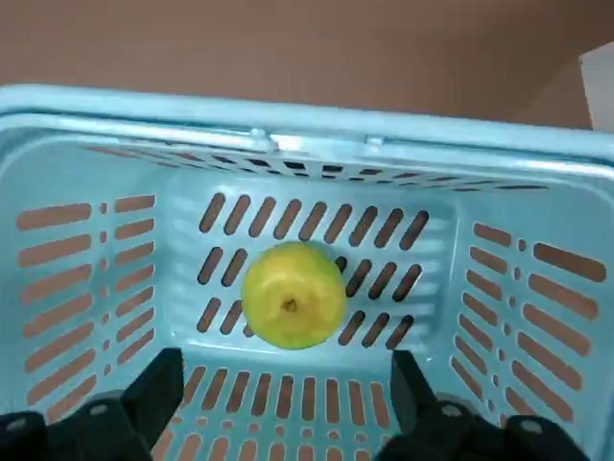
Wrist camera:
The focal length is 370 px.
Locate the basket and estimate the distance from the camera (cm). x=537, y=308, 22 cm
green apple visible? yes
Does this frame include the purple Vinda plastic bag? no
